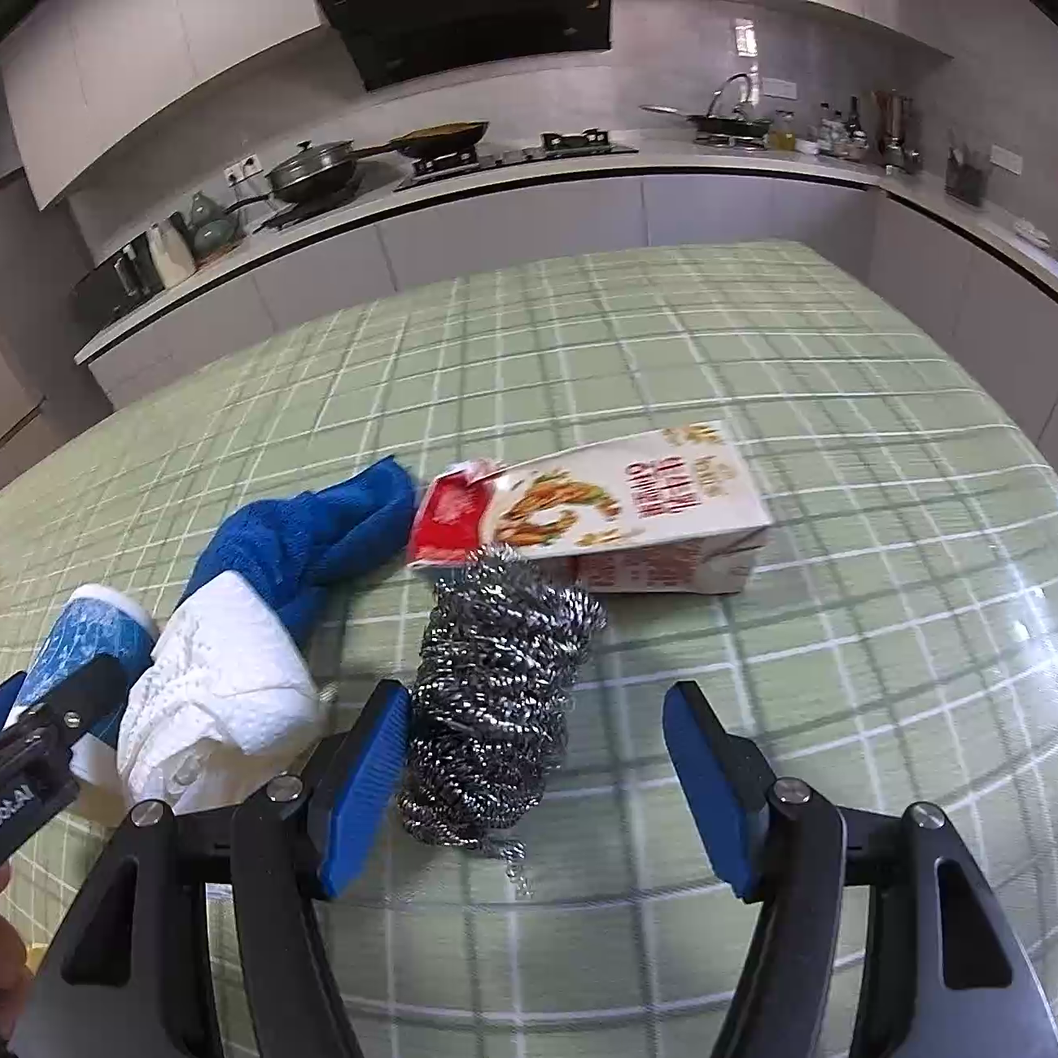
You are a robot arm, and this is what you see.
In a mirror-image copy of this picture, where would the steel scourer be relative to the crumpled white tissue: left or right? left
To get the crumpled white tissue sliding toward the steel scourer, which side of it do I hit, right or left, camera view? left
